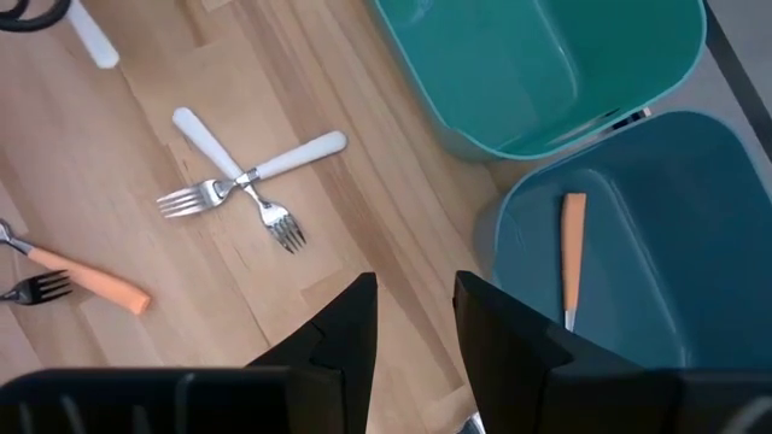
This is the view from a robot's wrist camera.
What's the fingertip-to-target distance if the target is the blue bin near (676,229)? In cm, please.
33.3 centimeters
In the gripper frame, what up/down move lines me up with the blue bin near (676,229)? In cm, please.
Down: 7.0 centimeters
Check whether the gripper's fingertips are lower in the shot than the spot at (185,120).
Yes
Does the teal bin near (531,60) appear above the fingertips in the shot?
Yes
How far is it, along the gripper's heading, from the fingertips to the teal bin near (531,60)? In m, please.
0.307 meters
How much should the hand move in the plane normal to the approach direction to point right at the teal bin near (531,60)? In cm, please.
Right: 13.1 centimeters; up: 6.7 centimeters
